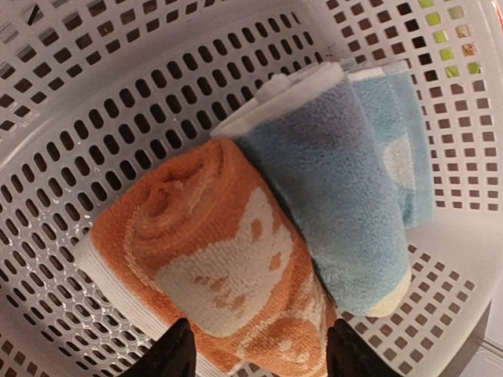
Which way must the camera pan, right or left, for the white basket seen at column 114, row 86 to arrive at the middle of the frame? Answer: left
In the picture, is moving to the white basket seen at column 114, row 86 from the centre a move towards or away from the left edge? Answer: towards
